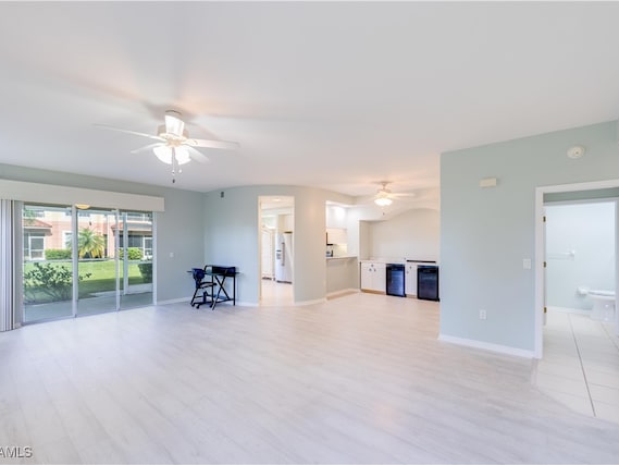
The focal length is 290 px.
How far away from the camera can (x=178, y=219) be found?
22.5 ft

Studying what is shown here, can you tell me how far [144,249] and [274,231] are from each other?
474cm

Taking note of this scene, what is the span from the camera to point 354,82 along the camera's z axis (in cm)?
226

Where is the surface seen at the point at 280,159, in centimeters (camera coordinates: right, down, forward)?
(-45, -111, 440)

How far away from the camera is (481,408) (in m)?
2.44

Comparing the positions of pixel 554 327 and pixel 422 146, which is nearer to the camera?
pixel 422 146

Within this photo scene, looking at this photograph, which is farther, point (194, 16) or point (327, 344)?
point (327, 344)

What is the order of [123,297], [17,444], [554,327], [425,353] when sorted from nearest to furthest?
[17,444]
[425,353]
[554,327]
[123,297]

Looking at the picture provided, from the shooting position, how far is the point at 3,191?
14.7 ft

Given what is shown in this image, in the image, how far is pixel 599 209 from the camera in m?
5.61

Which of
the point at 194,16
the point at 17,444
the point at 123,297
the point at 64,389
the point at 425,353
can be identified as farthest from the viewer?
the point at 123,297

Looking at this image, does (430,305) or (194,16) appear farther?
(430,305)

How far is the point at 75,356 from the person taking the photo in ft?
11.4

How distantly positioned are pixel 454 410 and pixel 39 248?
6.53m

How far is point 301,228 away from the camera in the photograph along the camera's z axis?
255 inches

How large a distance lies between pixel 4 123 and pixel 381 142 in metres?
4.13

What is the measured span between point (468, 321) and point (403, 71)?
10.9ft

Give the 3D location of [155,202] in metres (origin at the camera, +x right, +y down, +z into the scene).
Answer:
(-3.38, -0.67, 6.28)

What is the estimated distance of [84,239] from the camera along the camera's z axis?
546 cm

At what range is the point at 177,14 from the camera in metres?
1.57

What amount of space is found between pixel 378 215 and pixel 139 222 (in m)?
5.87

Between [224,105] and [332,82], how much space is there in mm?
1015

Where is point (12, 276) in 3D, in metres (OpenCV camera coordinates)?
(-4.77, 0.70, 4.57)
